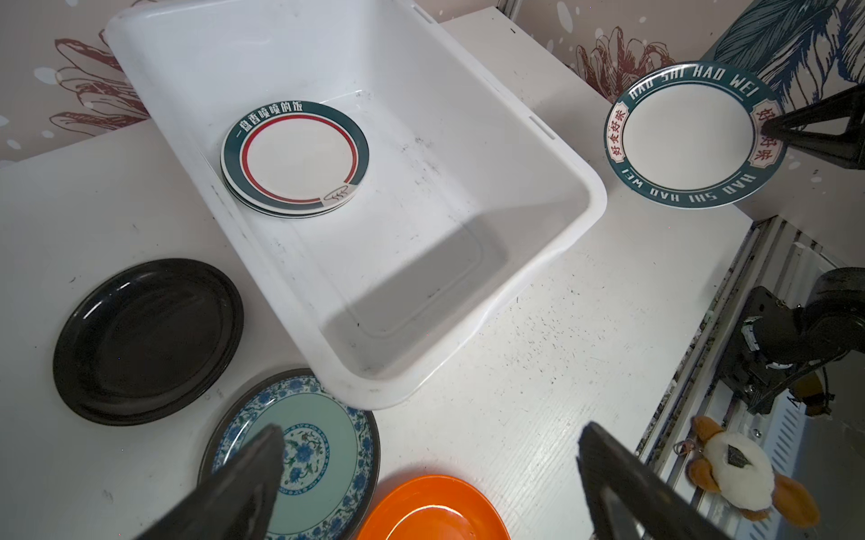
Input: Let me know if the black plate at (148, 340) or the plastic bin at (385, 278) is nearer to the fingertips.
Output: plastic bin
Input: Lateral offset direction of the teal floral plate at (329, 432) relative to the TCP: left or right?
Output: left
Input: Gripper-frame vertical error to the orange plate at (437, 507), in centimeters? Leave out the unit. Use signs: + is up.
Output: -23.3
Input: How far back from the lens is the orange plate at (437, 507), in centimeters? Leave out the unit.
Output: 28.6
Input: Moving forward 31 centimeters along where it's aimed, does the hand stay short of the teal floral plate at (329, 432)? Answer yes or no.
Output: No
Input: Please report the left/right offset of the orange plate at (437, 507) from the gripper. [centimeters] Leave out the unit. Count right as positive.
Output: 0.8
